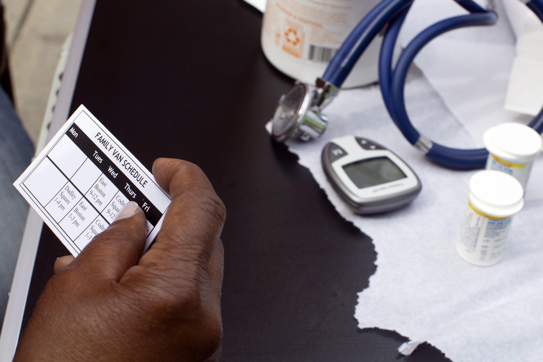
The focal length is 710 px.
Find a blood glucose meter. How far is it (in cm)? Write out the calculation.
Location: (368, 175)
Endpoints: (322, 150), (413, 198)
Apparent size = sqrt((413 - 322)**2 + (198 - 150)**2) = 103 px
Actual size ~ 6.4 cm
Distance from the camera = focal length * actual size / apparent size = 710 * 6.4 / 103 = 44.1 cm
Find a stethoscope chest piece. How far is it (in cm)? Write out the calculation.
Location: (302, 112)
Endpoints: (275, 140), (329, 85)
Apparent size = sqrt((329 - 275)**2 + (140 - 85)**2) = 77 px
Actual size ~ 5.1 cm
Distance from the camera = focal length * actual size / apparent size = 710 * 5.1 / 77 = 47.0 cm
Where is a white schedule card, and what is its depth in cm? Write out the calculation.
Location: (88, 183)
Endpoints: (32, 162), (165, 210)
Apparent size = sqrt((165 - 32)**2 + (210 - 162)**2) = 141 px
Actual size ~ 6.8 cm
Distance from the camera = focal length * actual size / apparent size = 710 * 6.8 / 141 = 34.2 cm
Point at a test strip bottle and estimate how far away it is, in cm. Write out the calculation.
Location: (489, 216)
Endpoints: (474, 264), (502, 172)
Apparent size = sqrt((502 - 474)**2 + (264 - 172)**2) = 96 px
Actual size ~ 5.3 cm
Distance from the camera = focal length * actual size / apparent size = 710 * 5.3 / 96 = 39.2 cm
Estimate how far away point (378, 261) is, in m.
0.41
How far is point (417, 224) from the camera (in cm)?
43.7
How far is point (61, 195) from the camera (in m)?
0.34
